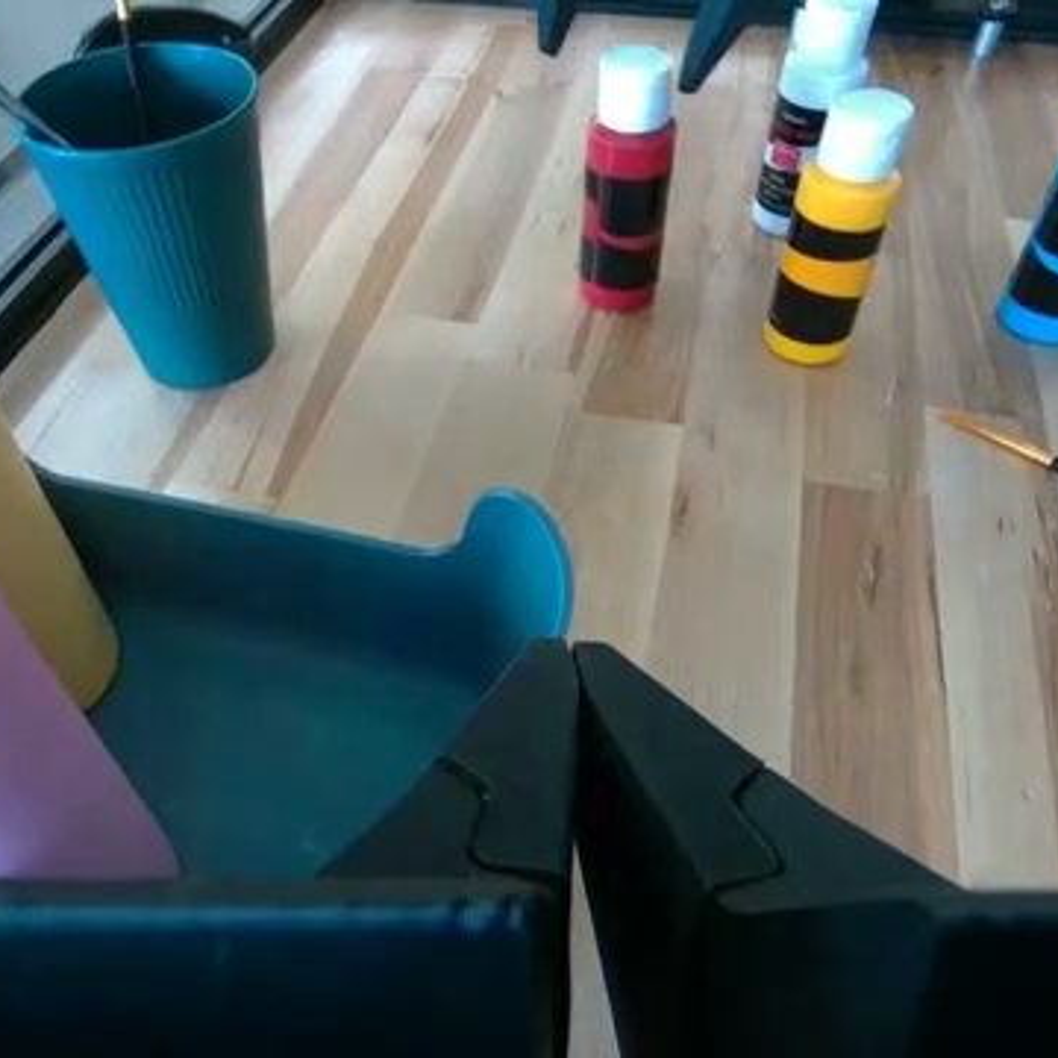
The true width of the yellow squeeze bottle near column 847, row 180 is 31 millimetres.
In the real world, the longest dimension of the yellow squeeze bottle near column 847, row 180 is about 100 millimetres.
